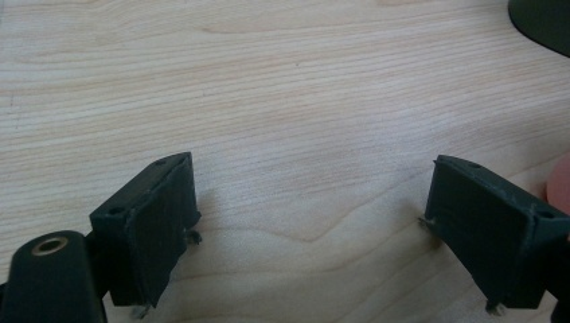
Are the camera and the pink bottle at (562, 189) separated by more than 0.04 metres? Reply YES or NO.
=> YES
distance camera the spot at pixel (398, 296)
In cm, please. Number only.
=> 8.9
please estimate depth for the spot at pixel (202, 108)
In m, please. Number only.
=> 0.120
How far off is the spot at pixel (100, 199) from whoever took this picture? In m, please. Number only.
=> 0.102
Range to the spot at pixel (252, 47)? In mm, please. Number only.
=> 136
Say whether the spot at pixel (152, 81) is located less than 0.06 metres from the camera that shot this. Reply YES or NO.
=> NO
